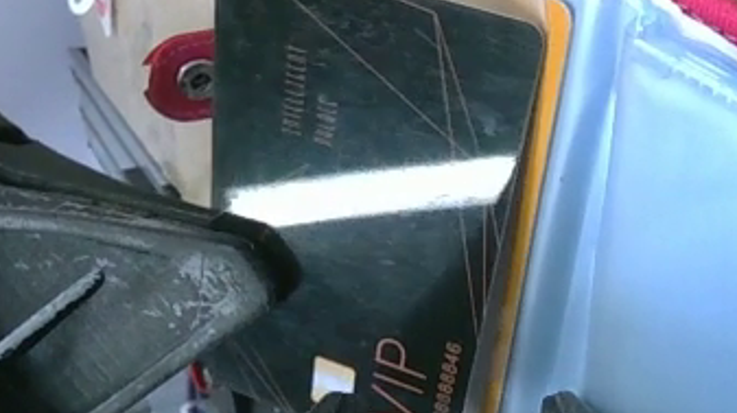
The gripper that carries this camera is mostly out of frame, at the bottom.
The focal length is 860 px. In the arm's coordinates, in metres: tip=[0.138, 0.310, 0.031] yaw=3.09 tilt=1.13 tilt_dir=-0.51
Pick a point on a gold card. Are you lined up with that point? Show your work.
Gold card: at (528, 204)
Where the gripper would land, going straight down: (497, 394)
Offset right in the image ≈ 0.005 m
Offset up in the image ≈ 0.037 m
Image right, in the arm's axes = (cos(yaw), sin(yaw)) = (cos(3.09), sin(3.09)) = (-0.999, 0.052)
Image up, in the arm's axes = (-sin(yaw), cos(yaw)) = (-0.052, -0.999)
Move = offset right · image right + offset up · image up = 0.005 · (-0.999, 0.052) + 0.037 · (-0.052, -0.999) = (-0.007, -0.037) m
New position = tip + move = (0.138, 0.310) + (-0.007, -0.037) = (0.131, 0.273) m
Distance to move = √((-0.007)² + (-0.037)²) = 0.038 m
Lined up (within 0.02 m)? 0.038 ≥ 0.02, so no
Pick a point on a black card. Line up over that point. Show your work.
Black card: at (379, 199)
Where the gripper would land, going straight down: (497, 394)
Offset right in the image ≈ -0.016 m
Offset up in the image ≈ 0.034 m
Image right, in the arm's axes = (cos(yaw), sin(yaw)) = (cos(3.09), sin(3.09)) = (-0.999, 0.052)
Image up, in the arm's axes = (-sin(yaw), cos(yaw)) = (-0.052, -0.999)
Move = offset right · image right + offset up · image up = -0.016 · (-0.999, 0.052) + 0.034 · (-0.052, -0.999) = (0.014, -0.035) m
New position = tip + move = (0.138, 0.310) + (0.014, -0.035) = (0.152, 0.275) m
Distance to move = √(0.014² + (-0.035)²) = 0.038 m
Lined up to begin with (within 0.02 m)? 0.038 ≥ 0.02, so no
